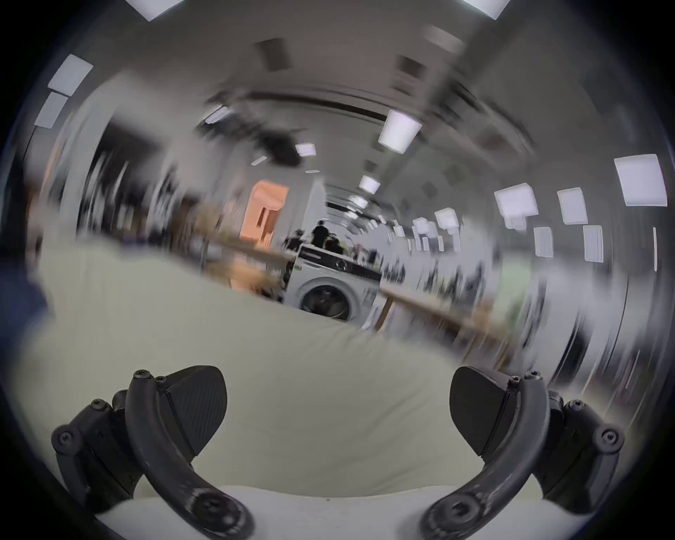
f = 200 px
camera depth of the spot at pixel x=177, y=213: 3.445 meters
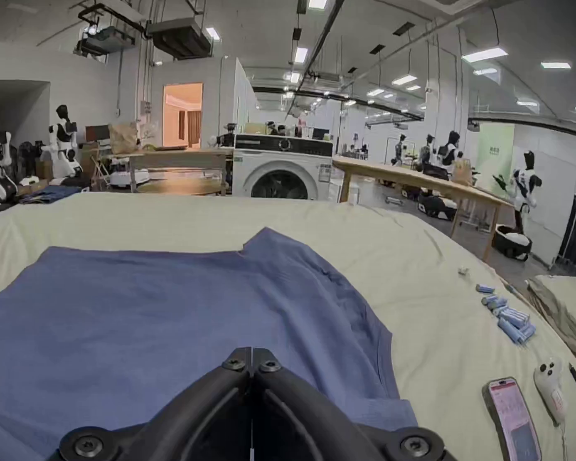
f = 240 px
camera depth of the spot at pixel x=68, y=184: 2.407 meters
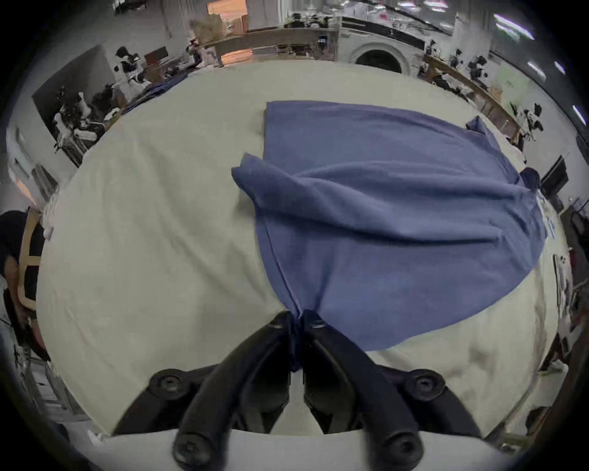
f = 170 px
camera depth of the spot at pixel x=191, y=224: 0.134 meters
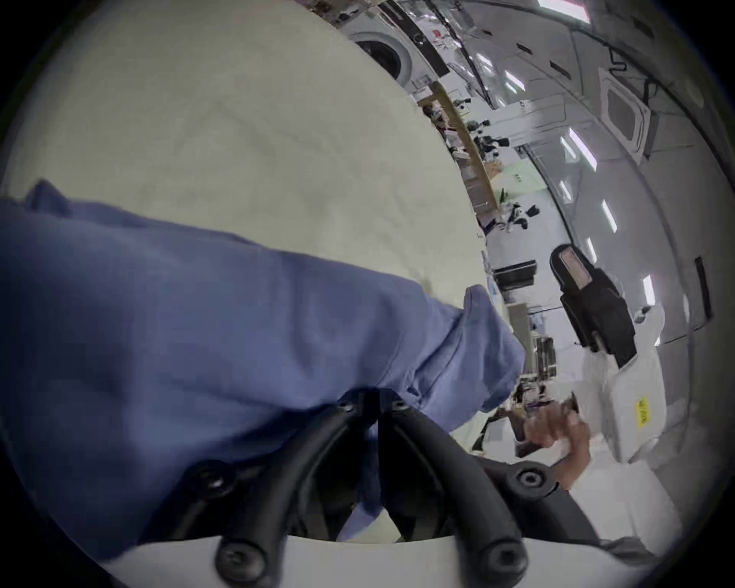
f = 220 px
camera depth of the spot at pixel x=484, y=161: 1.895 meters
